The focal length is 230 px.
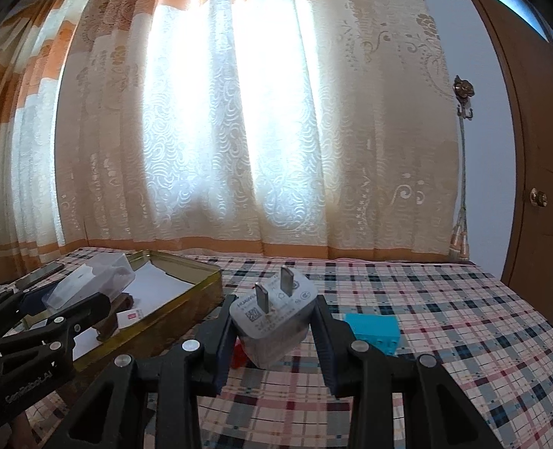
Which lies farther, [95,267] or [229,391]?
[229,391]

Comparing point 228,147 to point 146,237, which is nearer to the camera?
point 228,147

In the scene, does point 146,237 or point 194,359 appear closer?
point 194,359

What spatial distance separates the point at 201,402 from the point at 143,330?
0.094 m

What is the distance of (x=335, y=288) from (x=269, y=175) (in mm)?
255

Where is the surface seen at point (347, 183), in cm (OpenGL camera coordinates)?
(14.4, 8.4, -45.6)

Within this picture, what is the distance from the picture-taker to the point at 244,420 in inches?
5.47

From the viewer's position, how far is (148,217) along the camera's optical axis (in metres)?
0.531

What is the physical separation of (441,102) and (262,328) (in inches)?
21.93

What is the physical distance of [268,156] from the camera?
1.508 ft

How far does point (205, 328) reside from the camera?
83 millimetres

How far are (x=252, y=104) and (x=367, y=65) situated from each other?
258 mm

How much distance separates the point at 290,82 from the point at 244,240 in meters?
0.358

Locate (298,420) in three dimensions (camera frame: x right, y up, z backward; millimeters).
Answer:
(19, -158, -140)

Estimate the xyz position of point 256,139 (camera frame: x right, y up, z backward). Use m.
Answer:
(-0.040, 0.174, -0.455)

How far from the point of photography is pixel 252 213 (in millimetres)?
499

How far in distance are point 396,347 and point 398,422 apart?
0.294 ft

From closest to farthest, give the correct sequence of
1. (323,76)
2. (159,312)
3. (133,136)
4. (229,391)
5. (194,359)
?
(194,359)
(229,391)
(159,312)
(323,76)
(133,136)

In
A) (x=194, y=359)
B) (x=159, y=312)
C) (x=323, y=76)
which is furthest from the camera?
(x=323, y=76)

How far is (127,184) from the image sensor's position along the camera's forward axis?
503mm

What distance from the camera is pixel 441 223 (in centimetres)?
43.9

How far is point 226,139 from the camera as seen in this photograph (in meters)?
0.448

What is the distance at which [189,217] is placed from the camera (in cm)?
55.6
